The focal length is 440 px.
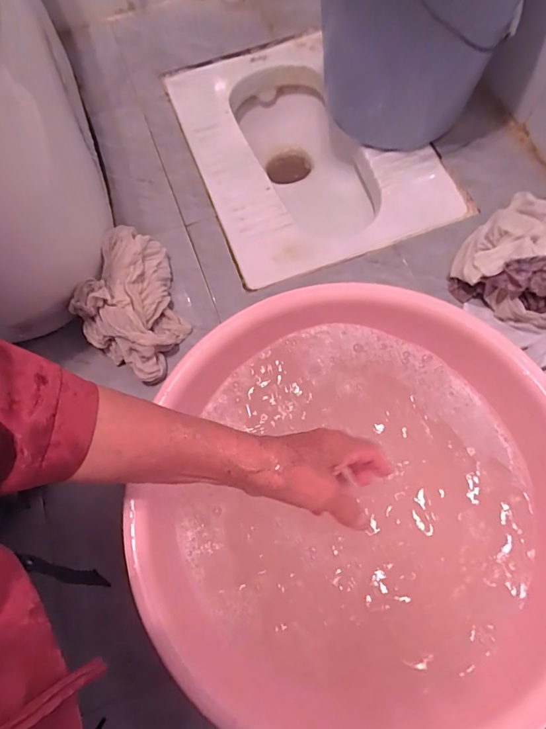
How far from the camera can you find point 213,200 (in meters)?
0.78

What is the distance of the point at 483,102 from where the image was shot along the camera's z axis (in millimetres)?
752

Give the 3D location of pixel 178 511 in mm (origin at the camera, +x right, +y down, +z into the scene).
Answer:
(-102, 159, 475)

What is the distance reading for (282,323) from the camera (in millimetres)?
511

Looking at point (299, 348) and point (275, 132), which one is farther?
point (275, 132)

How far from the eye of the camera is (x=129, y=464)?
0.32 meters

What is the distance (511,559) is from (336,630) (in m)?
0.19

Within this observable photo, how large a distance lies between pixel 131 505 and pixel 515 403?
0.41m

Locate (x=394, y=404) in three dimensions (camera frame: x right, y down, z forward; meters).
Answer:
(0.143, 0.047, 0.518)

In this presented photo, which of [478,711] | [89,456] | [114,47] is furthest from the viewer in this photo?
[114,47]

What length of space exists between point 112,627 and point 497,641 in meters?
0.44

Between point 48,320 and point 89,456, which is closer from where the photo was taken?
point 89,456

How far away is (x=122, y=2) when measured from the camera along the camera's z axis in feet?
3.37

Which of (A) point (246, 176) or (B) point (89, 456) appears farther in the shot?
(A) point (246, 176)

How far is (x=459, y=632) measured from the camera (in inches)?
16.67

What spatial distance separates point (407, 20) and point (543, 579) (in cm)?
66.1

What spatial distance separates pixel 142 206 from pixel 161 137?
16.9cm

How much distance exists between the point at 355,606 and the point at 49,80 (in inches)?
32.43

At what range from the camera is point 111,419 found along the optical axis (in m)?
0.31

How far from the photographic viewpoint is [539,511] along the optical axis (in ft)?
1.53

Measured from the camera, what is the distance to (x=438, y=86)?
66.3 centimetres

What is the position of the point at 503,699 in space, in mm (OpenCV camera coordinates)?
(191, 277, 363)

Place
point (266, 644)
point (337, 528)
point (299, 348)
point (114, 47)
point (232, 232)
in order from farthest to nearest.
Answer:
point (114, 47) → point (232, 232) → point (299, 348) → point (337, 528) → point (266, 644)
